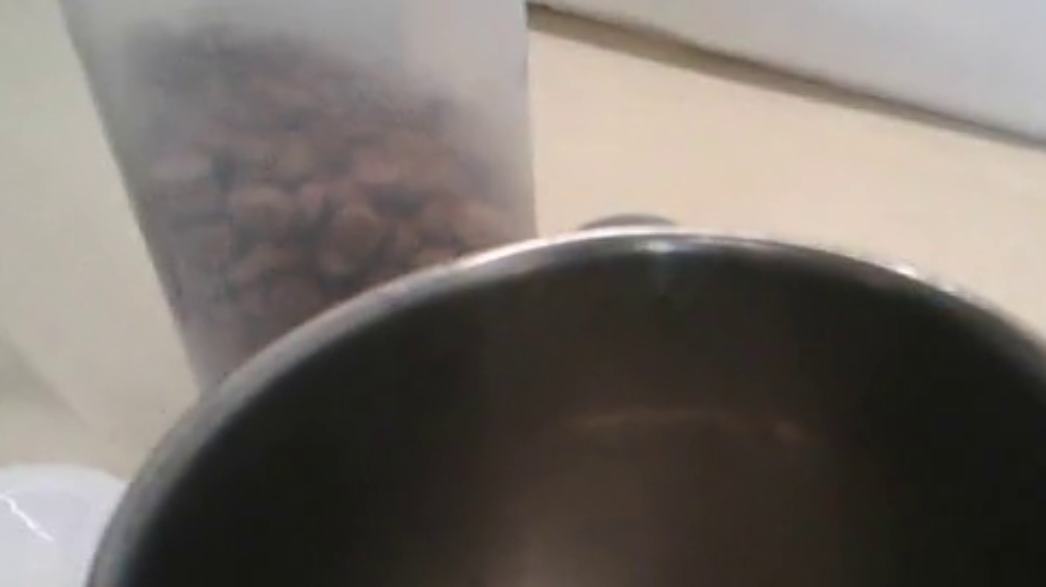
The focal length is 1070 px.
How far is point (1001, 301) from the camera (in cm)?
29.1
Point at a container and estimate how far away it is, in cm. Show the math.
Pixel: (309, 90)
Opposite edges: (117, 158), (523, 15)
Apparent size = √((523 − 117)² + (158 − 15)²) = 430 px
Real size ≈ 6.6 cm
Distance from the camera = focal length × real size ÷ apparent size = 1070 × 6.6 ÷ 430 = 16.4 cm
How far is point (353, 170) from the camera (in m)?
0.162
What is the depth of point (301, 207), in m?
0.164
